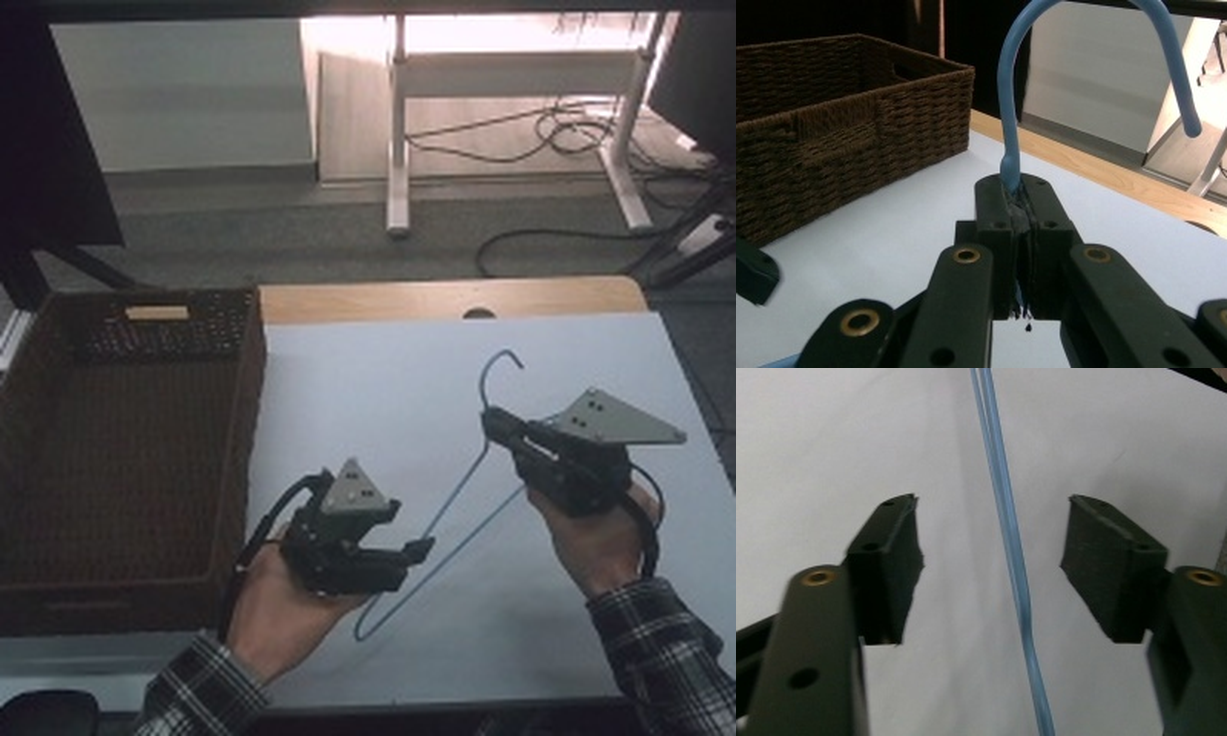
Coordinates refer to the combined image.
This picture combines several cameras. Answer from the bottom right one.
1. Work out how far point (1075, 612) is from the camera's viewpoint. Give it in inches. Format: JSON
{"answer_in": 8.5}
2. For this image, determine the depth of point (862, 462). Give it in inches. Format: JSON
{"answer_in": 10.0}
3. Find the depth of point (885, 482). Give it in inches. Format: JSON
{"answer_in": 9.7}
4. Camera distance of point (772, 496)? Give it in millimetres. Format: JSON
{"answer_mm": 228}
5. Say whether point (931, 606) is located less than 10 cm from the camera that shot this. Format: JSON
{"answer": false}
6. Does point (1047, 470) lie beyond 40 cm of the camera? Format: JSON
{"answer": false}
